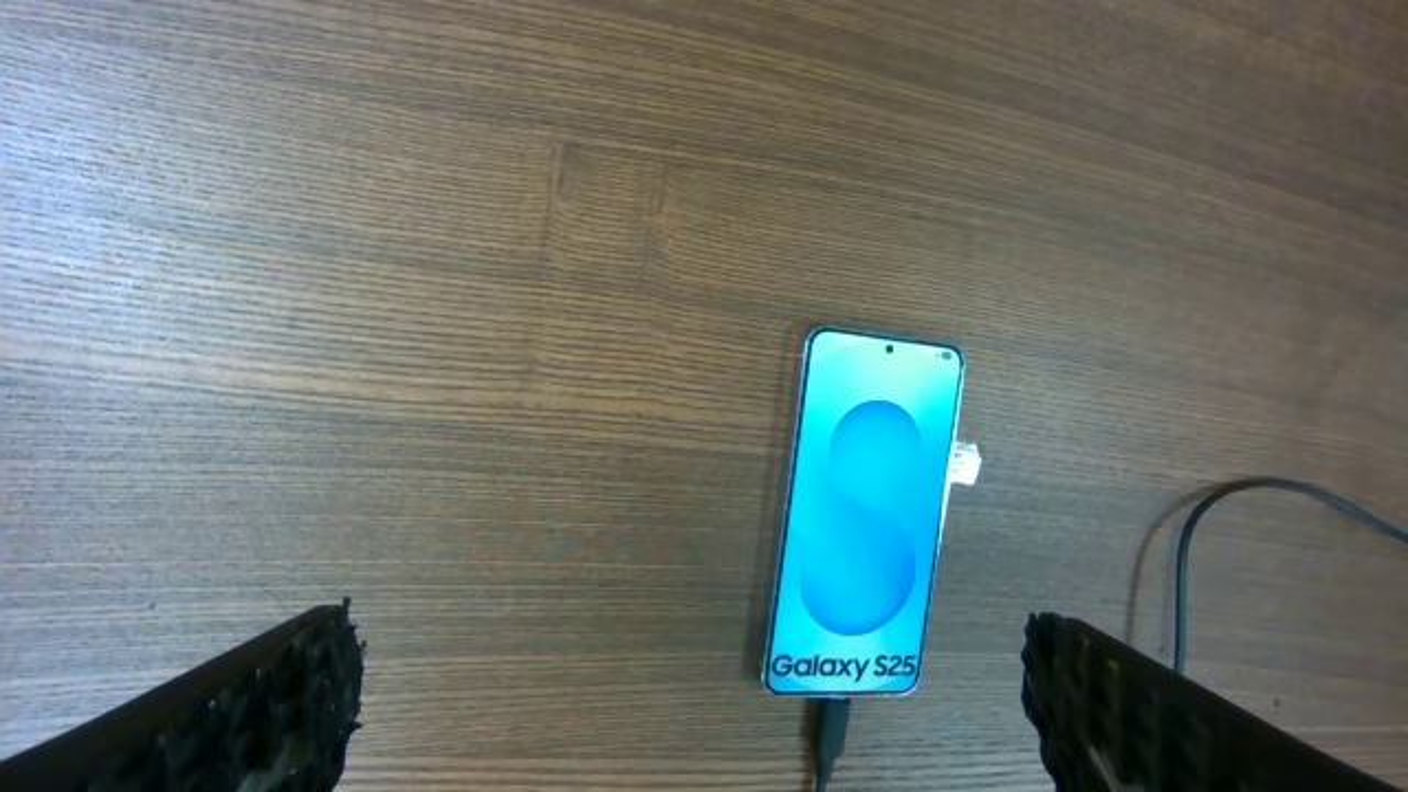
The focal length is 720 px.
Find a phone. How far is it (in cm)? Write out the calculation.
Pixel: (883, 383)
Edge pixels: (841, 693), (887, 337)
Size in pixels = sqrt((887 - 841)^2 + (693 - 337)^2) = 359 px
Actual size ≈ 14.4 cm
Depth = focal length * actual size / size in pixels = 720 * 14.4 / 359 = 28.9 cm
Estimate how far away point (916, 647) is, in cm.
29.4
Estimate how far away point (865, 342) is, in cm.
27.8
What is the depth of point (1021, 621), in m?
0.319
